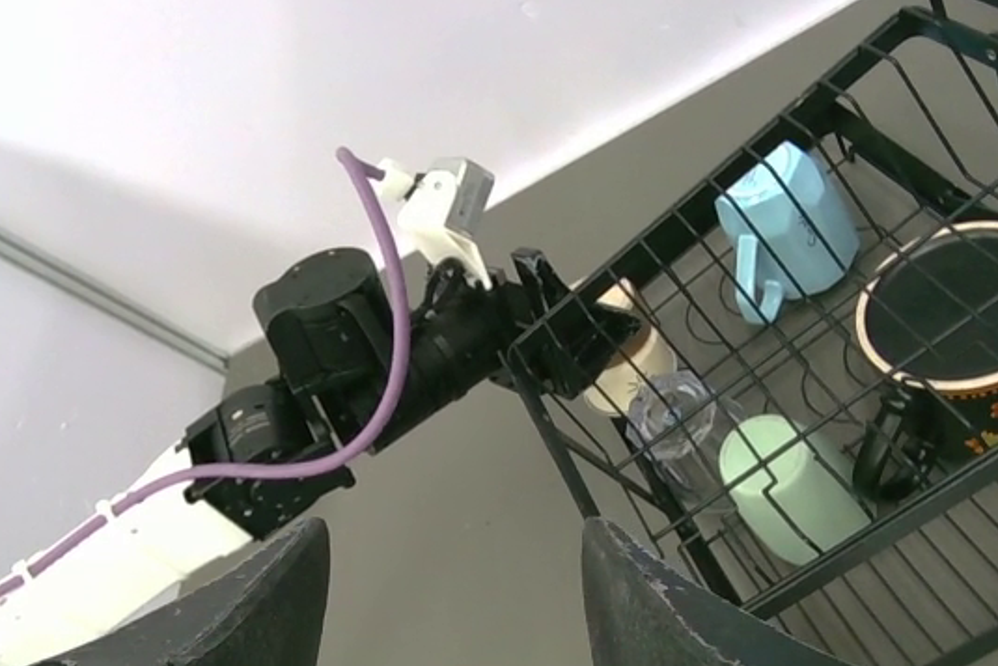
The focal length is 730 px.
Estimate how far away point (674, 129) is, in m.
0.78
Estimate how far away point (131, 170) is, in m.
0.94
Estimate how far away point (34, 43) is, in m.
0.79
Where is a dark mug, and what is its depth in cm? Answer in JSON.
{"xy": [963, 314], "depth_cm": 38.1}
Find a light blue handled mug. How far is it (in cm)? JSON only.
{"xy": [793, 209], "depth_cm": 50.8}
